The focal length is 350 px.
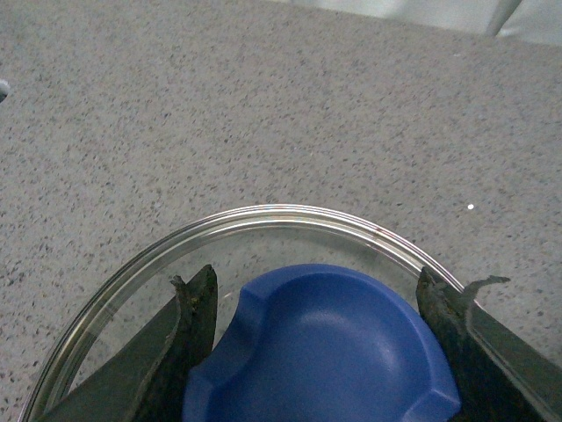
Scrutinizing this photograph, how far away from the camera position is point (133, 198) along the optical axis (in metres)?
0.203

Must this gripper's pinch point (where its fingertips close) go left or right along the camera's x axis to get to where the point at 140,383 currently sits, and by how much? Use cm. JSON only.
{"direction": "left", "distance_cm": 3.3}

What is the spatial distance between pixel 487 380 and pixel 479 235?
146 mm

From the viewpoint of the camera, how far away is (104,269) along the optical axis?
0.582 feet

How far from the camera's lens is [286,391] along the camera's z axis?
7.5cm

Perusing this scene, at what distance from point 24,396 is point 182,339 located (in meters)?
0.125

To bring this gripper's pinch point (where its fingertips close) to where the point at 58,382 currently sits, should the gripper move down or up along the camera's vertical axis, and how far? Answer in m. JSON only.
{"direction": "down", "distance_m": 0.034}

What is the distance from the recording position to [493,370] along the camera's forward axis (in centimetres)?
6.7

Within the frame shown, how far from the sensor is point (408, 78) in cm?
27.6

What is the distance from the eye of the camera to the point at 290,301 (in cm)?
8.2

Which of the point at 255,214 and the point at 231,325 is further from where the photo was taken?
the point at 255,214

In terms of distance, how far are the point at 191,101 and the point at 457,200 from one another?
0.190m

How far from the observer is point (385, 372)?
7.7 centimetres

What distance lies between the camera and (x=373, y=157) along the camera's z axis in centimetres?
22.6

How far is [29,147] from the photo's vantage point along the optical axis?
0.224 metres

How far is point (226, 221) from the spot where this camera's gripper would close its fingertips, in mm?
61

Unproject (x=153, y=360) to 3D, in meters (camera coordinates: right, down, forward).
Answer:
(-0.023, 0.026, 0.063)

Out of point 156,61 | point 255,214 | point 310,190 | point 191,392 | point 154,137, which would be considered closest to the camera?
point 191,392

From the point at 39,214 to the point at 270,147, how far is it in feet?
0.461

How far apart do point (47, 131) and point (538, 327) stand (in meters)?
0.308

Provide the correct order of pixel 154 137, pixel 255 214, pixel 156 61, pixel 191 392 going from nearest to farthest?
1. pixel 191 392
2. pixel 255 214
3. pixel 154 137
4. pixel 156 61

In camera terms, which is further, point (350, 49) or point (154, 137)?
point (350, 49)

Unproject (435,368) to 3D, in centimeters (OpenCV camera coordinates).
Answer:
(3.2, 3.1, 7.2)

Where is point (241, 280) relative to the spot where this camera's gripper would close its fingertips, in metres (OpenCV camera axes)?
(-0.029, 0.011, 0.072)

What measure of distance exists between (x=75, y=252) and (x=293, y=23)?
0.871 ft

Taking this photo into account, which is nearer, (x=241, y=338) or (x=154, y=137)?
(x=241, y=338)

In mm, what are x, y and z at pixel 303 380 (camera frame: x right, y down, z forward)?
(5, 36, 76)
